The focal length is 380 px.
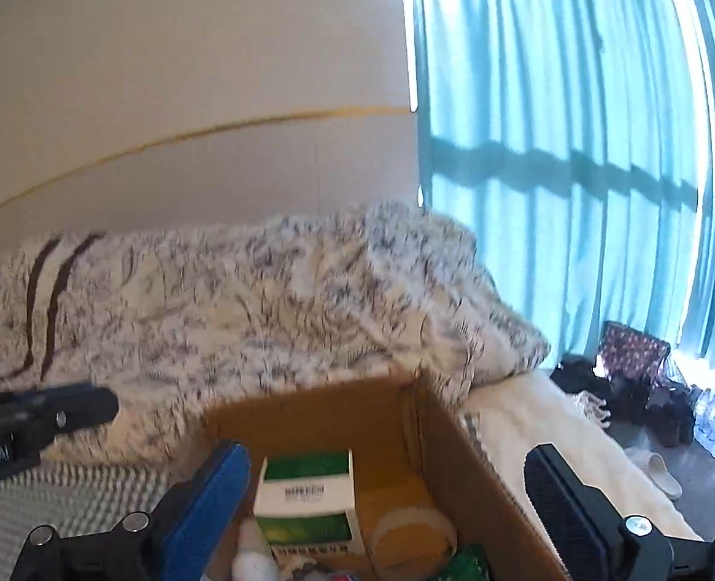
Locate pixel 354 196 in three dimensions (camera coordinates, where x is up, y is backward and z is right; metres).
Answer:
(0.311, -1.220, -0.013)

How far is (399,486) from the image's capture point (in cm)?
37.6

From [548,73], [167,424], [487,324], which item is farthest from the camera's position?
[548,73]

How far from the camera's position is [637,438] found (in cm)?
108.6

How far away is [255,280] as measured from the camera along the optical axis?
700 millimetres

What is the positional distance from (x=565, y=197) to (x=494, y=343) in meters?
1.11

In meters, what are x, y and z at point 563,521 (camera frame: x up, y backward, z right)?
(-0.057, -0.072, 0.052)

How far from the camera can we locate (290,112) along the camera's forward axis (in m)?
1.13

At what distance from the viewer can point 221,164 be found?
3.793 ft

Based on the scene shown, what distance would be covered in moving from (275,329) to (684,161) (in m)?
1.98

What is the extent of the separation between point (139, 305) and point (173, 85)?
0.84 m

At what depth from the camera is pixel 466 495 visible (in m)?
0.25

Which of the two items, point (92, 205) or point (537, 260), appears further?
point (537, 260)

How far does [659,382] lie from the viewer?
1277mm

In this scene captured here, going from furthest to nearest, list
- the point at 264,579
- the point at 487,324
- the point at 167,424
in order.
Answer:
the point at 487,324
the point at 167,424
the point at 264,579

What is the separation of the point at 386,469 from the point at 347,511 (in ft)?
0.35

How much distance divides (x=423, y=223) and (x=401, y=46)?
0.74 metres

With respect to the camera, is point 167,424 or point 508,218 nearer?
point 167,424

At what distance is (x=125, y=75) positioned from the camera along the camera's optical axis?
1.03m

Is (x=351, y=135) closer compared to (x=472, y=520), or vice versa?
(x=472, y=520)

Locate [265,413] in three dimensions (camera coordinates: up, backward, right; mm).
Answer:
(-112, -332, -87)

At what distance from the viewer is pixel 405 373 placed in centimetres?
34.6

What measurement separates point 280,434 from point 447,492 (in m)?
0.17
